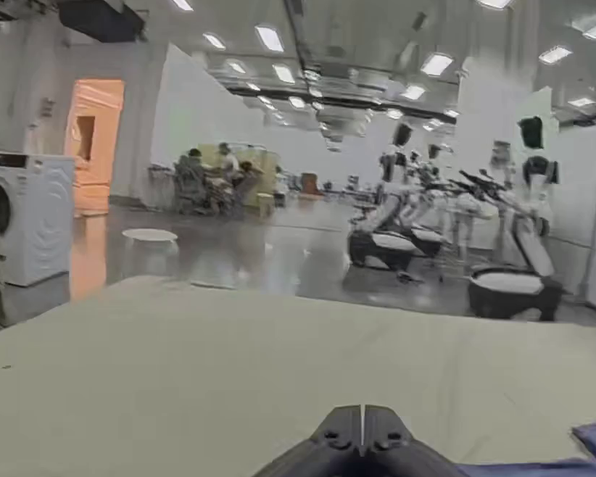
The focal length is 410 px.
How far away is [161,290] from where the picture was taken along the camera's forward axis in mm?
1188

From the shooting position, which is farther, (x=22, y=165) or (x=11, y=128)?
(x=11, y=128)

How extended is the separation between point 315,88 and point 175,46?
3.11m

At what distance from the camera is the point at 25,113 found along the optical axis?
6.51m

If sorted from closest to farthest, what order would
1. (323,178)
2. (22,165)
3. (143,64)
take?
(22,165), (143,64), (323,178)

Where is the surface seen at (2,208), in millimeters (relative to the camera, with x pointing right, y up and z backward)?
(-1930, 182, -2260)

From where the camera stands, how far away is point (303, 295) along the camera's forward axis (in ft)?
10.38

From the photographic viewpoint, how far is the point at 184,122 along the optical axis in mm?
7935

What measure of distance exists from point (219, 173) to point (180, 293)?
640.6 cm

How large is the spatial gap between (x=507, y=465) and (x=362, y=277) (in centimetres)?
347.5

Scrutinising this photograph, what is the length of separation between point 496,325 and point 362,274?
282.2cm

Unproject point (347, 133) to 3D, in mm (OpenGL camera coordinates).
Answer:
(1029, 2263, -8571)

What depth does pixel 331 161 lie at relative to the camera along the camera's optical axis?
27.665 ft

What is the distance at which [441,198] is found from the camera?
515.8 centimetres

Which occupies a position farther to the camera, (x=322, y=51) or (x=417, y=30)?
(x=322, y=51)

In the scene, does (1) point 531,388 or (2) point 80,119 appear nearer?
(1) point 531,388

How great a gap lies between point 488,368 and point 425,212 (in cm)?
496.5

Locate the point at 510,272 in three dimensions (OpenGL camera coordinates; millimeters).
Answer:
(1612, -271, -2840)

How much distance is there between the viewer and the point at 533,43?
5.68 meters

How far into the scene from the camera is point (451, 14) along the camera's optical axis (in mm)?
6853

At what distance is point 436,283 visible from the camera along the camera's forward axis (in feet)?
12.86

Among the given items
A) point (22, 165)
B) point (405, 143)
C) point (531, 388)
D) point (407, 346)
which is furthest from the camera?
point (405, 143)

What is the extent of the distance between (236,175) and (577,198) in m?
5.65
